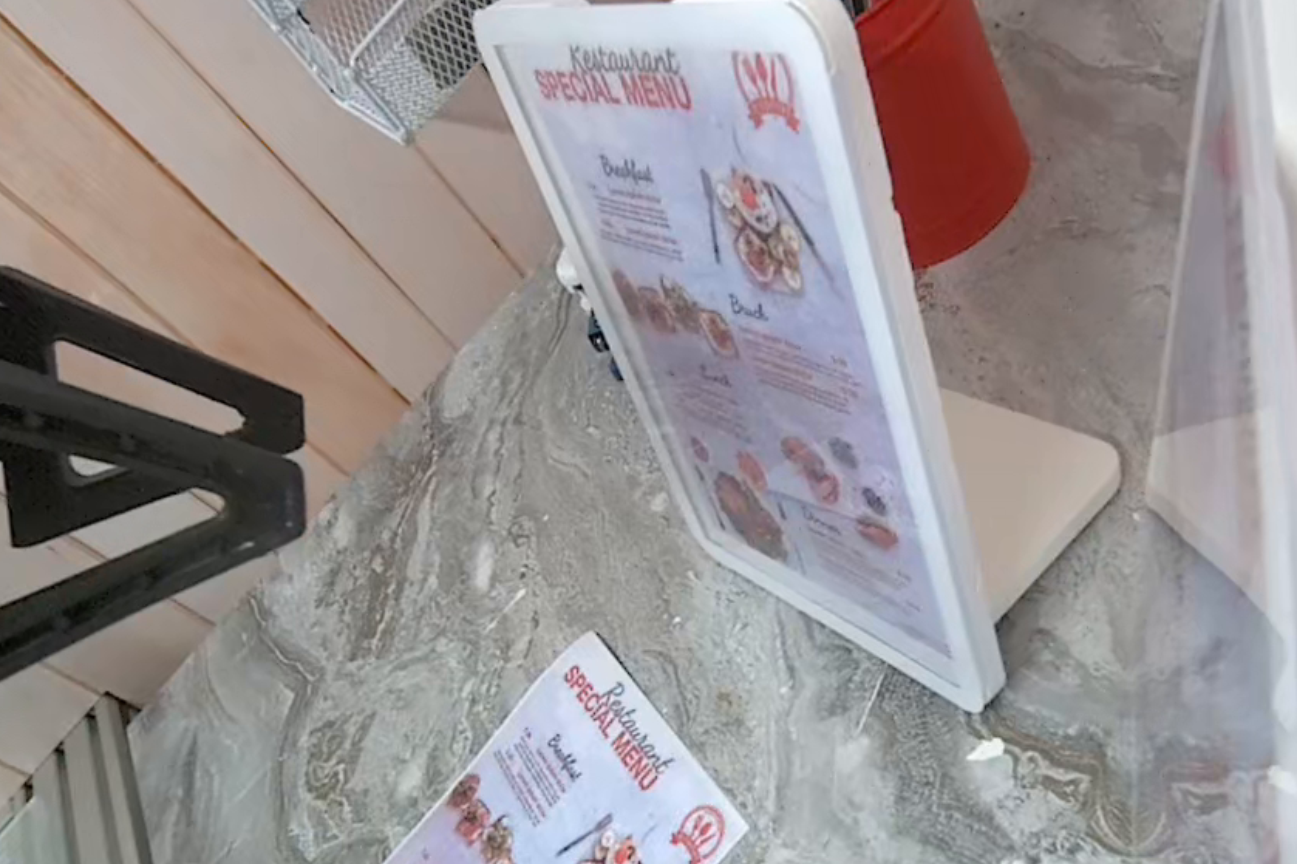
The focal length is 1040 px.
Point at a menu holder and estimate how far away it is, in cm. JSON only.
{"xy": [864, 492], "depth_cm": 32.3}
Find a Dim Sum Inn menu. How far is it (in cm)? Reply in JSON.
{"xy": [586, 826], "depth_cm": 42.9}
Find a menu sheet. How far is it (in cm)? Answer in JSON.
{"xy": [679, 130], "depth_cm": 28.0}
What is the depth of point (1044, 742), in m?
0.343
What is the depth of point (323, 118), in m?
0.646
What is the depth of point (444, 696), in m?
0.527
